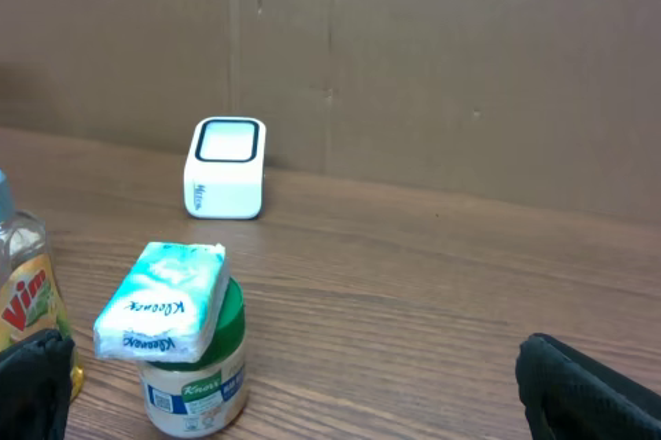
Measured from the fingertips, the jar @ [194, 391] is 18.4 cm away.
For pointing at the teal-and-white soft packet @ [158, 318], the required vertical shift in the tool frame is down.
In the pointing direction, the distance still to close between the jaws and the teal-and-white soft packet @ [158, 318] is 9.5 cm.
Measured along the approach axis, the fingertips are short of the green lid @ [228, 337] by 12.2 cm.
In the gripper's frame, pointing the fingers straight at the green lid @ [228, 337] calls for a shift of 4.4 cm to the left and 10.9 cm down.
